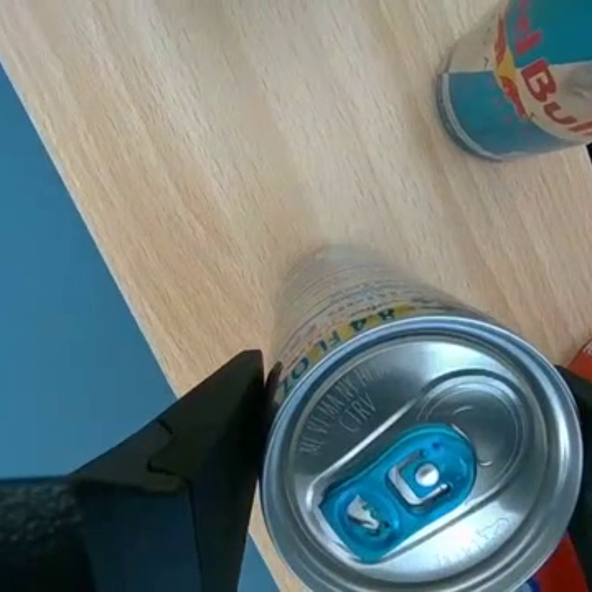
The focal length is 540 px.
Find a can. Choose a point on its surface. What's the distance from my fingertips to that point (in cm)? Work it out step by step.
Where the fingertips would meet: pixel (410, 387), depth ≈ 10.9 cm
Can: pixel (421, 474), depth ≈ 8.0 cm
Forward = object depth - fingertip depth = 8.0 - 10.9 = -2.9 cm
Right of the fingertips ≈ -0.1 cm
Down from the fingertips ≈ 0.8 cm
Straight-line distance = √(forward² + right² + down²) = √((-2.9)² + (-0.1)² + 0.8²) = 3.0 cm
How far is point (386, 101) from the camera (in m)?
0.204
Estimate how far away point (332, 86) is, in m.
0.200
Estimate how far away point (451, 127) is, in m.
0.200
